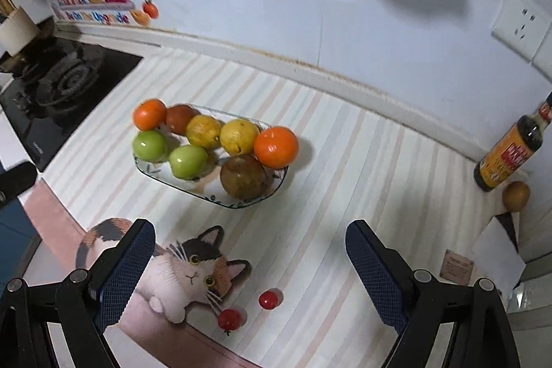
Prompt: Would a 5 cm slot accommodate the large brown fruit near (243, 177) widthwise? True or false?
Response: false

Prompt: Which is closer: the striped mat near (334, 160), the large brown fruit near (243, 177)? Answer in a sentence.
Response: In the comparison between the striped mat near (334, 160) and the large brown fruit near (243, 177), the closer to the camera is the large brown fruit.

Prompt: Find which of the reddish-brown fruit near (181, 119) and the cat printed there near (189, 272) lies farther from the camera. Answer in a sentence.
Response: Between the reddish-brown fruit near (181, 119) and the cat printed there near (189, 272), the greater distance from the camera belongs to the reddish-brown fruit.

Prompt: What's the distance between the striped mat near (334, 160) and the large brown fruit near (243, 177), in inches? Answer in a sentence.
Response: A straight line from the striped mat near (334, 160) to the large brown fruit near (243, 177) would be 7 in long.

